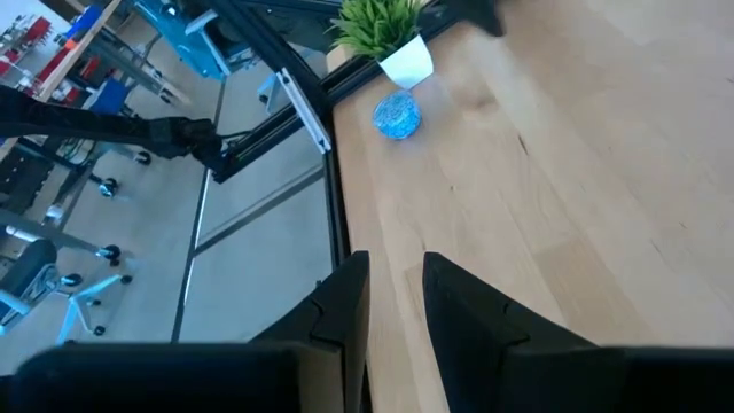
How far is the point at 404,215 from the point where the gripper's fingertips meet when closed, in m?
0.340

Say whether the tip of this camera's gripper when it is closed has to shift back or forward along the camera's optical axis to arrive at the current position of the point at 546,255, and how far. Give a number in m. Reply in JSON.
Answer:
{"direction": "forward", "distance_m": 0.219}

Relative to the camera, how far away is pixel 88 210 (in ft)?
13.712

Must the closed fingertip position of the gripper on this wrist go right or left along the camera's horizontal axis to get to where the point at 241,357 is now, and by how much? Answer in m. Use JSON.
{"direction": "left", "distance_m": 0.022}

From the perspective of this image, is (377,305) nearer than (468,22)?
Yes

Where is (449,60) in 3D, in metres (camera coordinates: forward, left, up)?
(0.549, -0.124, 0.211)

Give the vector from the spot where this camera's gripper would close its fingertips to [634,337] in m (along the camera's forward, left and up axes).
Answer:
(0.155, -0.182, -0.078)

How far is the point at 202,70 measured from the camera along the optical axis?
2408 mm

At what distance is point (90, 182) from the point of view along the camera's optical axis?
164.21 inches

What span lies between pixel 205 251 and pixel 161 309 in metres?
0.433

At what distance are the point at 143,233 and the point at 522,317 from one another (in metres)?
3.510

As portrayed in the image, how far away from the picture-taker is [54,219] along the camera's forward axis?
3134 mm

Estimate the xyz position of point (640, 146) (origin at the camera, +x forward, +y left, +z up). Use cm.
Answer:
(32.9, -24.5, 5.1)

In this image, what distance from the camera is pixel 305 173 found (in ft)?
7.067

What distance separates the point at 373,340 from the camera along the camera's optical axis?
15.22 inches

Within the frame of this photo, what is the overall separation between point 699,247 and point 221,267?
2187mm

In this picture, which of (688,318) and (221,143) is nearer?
(688,318)

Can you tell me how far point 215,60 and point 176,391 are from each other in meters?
2.628

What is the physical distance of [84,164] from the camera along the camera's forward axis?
11.484 ft

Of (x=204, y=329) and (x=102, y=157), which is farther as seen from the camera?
(x=102, y=157)

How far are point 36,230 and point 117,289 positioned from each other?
747 millimetres

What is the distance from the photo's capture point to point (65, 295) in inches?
111.64

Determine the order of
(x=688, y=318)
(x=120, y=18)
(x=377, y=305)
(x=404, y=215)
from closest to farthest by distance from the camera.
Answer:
(x=688, y=318) → (x=377, y=305) → (x=404, y=215) → (x=120, y=18)

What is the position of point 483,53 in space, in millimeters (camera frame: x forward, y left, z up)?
(512, -163, 207)

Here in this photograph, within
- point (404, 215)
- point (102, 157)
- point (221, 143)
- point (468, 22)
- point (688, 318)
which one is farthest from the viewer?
point (102, 157)

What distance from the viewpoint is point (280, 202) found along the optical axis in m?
2.144

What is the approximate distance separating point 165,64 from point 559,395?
19.350 feet
